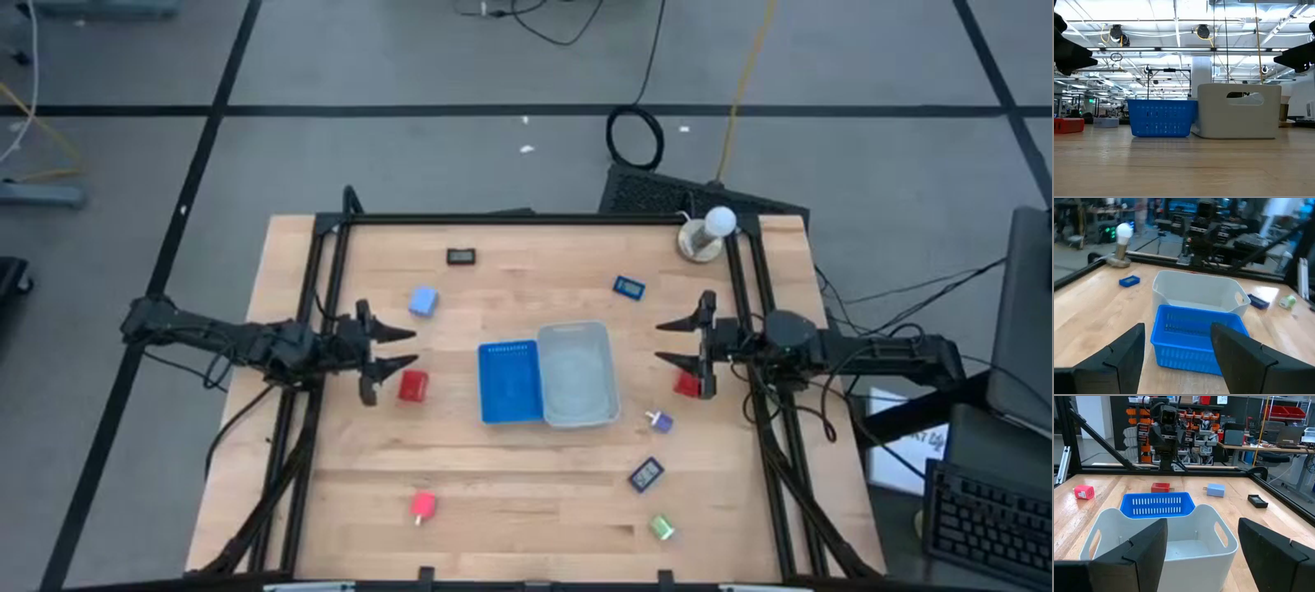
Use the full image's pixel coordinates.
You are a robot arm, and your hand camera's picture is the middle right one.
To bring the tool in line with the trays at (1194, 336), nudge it right.
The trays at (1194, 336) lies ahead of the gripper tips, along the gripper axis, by 0.205 metres.
